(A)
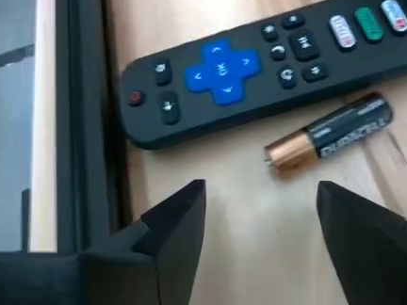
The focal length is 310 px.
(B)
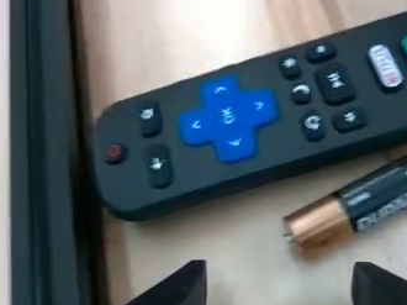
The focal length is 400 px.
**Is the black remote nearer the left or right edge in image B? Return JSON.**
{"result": "right"}

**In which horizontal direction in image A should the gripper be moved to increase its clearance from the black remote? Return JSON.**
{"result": "left"}

